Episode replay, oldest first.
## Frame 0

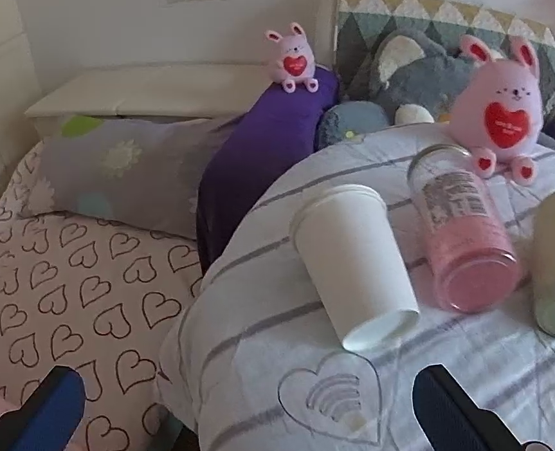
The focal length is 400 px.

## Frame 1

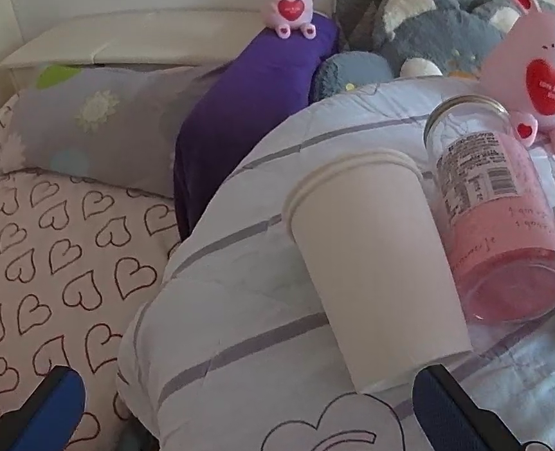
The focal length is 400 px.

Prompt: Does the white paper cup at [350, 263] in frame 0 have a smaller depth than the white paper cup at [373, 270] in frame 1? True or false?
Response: false

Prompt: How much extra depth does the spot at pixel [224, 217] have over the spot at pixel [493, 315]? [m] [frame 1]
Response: approx. 0.062m

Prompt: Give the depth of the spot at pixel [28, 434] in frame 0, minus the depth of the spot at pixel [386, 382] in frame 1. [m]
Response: -0.074m

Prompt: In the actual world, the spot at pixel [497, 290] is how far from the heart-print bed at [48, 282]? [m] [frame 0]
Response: approx. 0.951m

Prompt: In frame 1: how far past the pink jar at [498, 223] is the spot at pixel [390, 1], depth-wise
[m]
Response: approx. 0.627m

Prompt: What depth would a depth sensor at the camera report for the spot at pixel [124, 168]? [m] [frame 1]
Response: approx. 0.854m

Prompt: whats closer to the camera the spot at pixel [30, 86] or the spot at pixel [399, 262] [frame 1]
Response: the spot at pixel [399, 262]

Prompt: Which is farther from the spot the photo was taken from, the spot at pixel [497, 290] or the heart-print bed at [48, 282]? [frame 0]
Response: the heart-print bed at [48, 282]

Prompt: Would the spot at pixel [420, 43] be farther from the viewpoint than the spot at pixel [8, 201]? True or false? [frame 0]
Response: false

